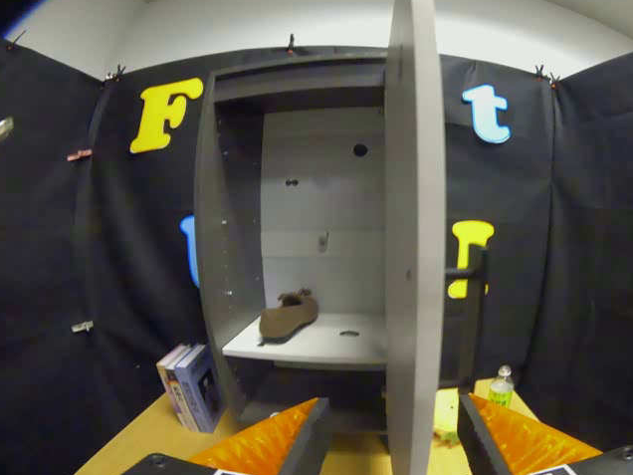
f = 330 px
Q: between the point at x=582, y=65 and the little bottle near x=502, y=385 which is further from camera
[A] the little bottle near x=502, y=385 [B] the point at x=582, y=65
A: [B] the point at x=582, y=65
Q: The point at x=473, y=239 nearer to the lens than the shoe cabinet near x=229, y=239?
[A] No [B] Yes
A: [A] No
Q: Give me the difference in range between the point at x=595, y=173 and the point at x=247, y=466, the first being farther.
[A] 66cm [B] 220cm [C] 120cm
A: [A] 66cm
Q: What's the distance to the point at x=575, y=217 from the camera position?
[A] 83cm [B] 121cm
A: [A] 83cm
